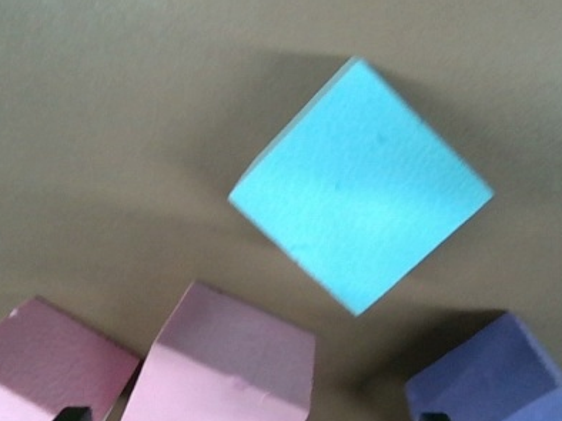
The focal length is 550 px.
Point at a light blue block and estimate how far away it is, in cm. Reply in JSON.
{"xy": [358, 190], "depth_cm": 17.3}
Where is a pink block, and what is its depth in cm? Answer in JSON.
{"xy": [216, 414], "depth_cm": 20.3}
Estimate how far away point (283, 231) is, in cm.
17.9
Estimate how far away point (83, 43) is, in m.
0.23
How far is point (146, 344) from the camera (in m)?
0.27
